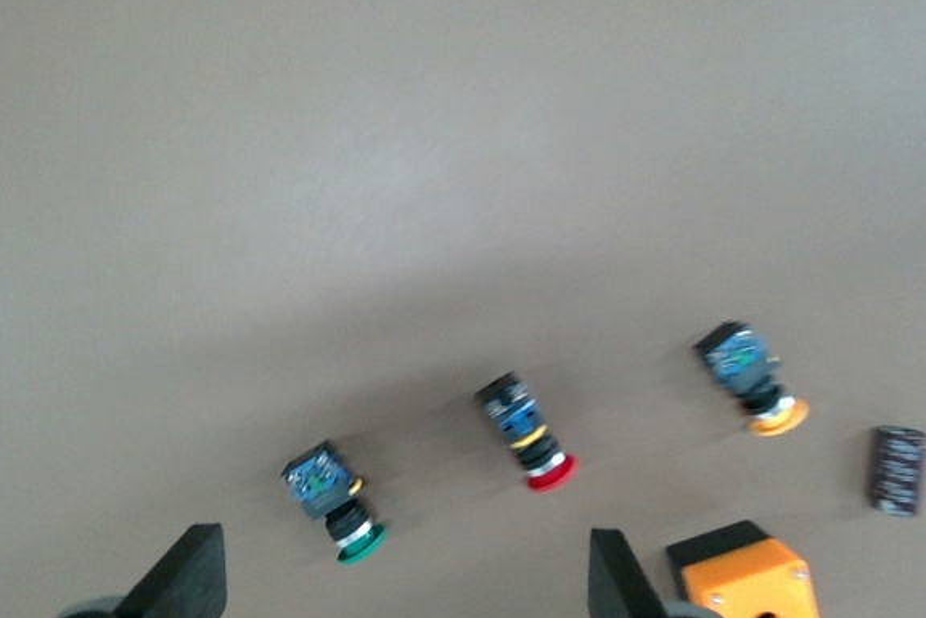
### If this photo were mirrored by mistake, on which side of the black cylinder at <897, 467> would the red-capped button at <524, 438> appear, left or right?
right

### Which way, left or right, would the red-capped button at <524, 438> travel in the picture if someone kicked it straight away from the black cylinder at <897, 467>?
left

